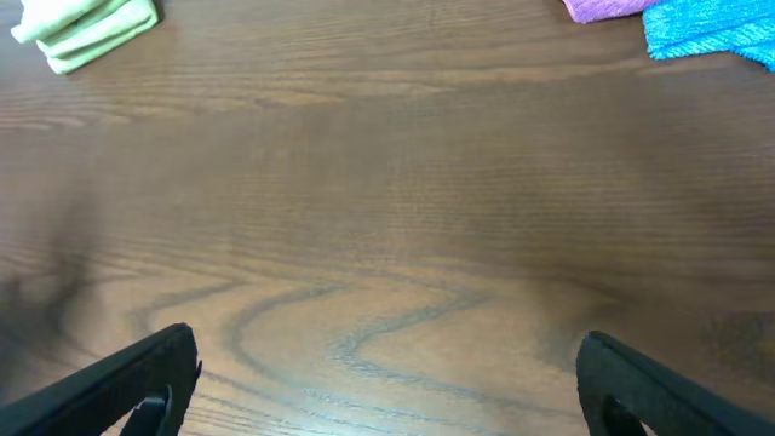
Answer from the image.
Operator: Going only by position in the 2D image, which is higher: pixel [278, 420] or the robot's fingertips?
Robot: the robot's fingertips
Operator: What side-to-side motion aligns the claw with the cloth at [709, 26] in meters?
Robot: right: 0.228 m
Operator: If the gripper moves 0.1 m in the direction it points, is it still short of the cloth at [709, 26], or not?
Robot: yes
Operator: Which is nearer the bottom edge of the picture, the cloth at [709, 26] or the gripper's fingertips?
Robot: the gripper's fingertips
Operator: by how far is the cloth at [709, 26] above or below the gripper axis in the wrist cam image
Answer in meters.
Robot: up: 0.079 m
